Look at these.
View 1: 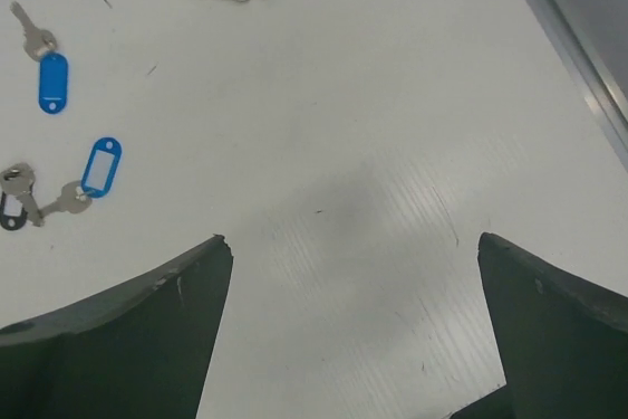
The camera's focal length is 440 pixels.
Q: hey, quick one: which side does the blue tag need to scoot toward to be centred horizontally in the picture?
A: Right.
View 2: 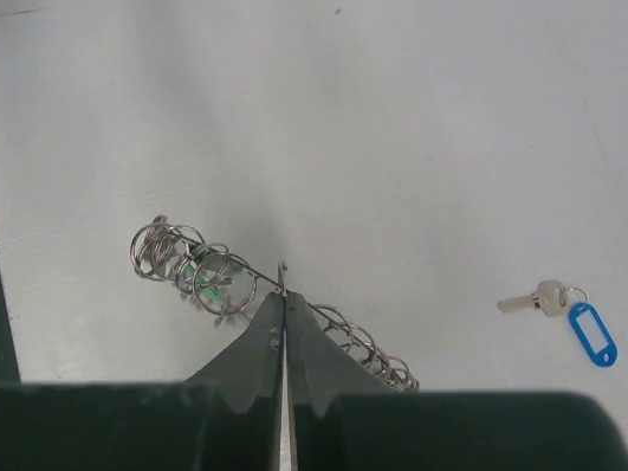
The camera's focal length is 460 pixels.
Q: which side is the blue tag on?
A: Right.
